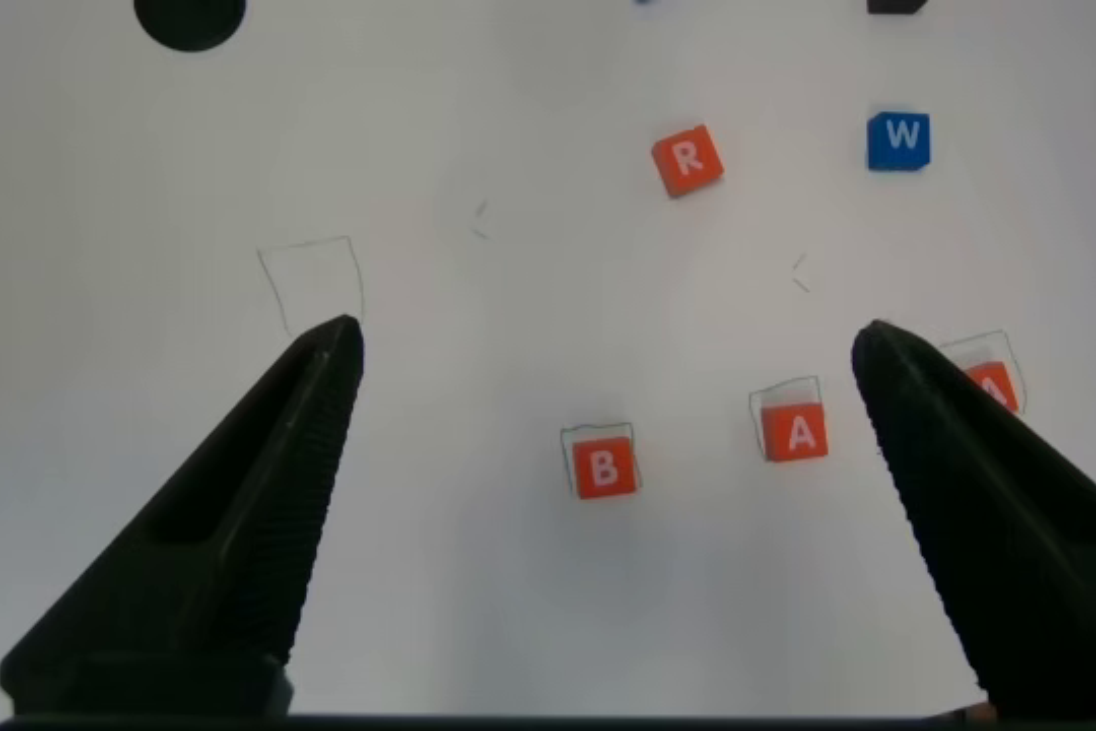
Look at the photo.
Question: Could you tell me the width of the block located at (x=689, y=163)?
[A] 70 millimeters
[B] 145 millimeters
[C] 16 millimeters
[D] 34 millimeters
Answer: [D] 34 millimeters

